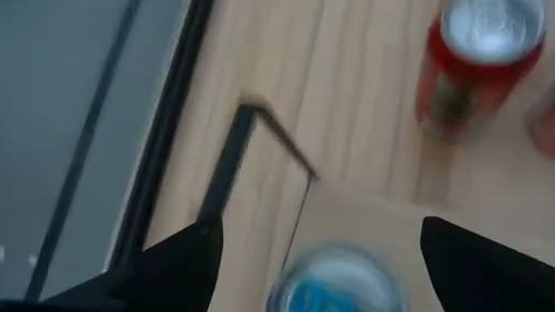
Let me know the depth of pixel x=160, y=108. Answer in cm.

37.6 centimetres, roughly.

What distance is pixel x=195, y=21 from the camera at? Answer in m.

Maybe 0.407 metres.

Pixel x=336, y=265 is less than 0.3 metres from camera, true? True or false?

True.

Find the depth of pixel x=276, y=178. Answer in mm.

About 335 millimetres.

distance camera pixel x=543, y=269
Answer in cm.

6.8 centimetres.

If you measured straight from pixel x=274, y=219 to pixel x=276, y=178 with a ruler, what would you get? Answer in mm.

I get 38 millimetres.

